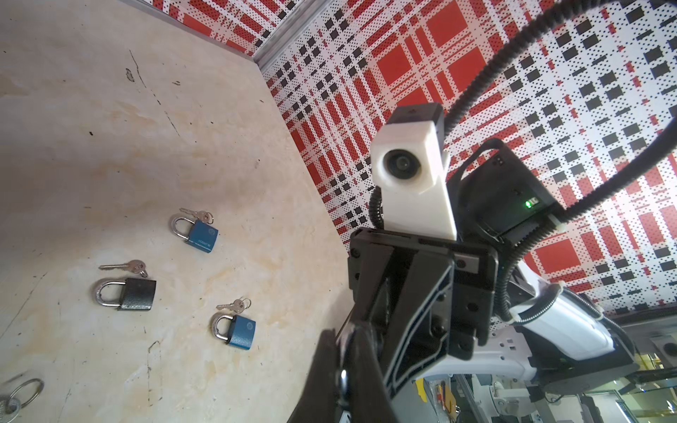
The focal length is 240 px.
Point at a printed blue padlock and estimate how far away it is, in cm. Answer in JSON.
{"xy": [203, 234], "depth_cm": 35.2}
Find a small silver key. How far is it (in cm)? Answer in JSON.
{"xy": [135, 266], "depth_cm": 28.1}
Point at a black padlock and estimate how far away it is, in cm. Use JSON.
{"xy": [137, 295], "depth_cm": 26.4}
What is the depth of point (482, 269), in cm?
14.9
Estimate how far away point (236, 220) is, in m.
0.425
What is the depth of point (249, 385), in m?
0.336
